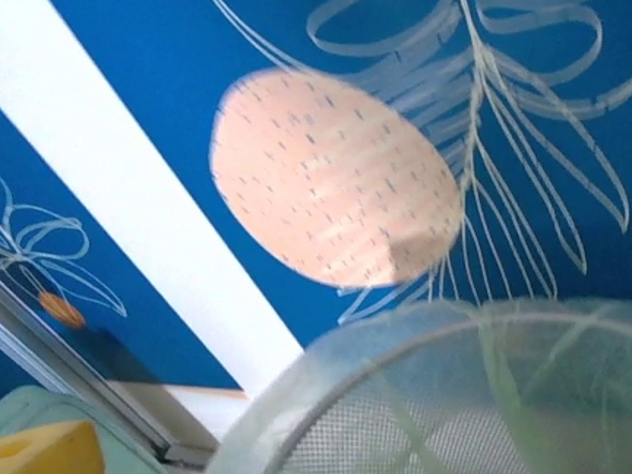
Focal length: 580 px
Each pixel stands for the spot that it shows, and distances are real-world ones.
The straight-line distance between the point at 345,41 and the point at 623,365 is 215 mm.
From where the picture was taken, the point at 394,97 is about 297 mm away.
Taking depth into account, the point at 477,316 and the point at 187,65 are 222 mm apart.
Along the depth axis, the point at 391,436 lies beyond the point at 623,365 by 76 mm.
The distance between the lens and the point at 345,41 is 287 mm.
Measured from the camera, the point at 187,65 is 343 mm away.
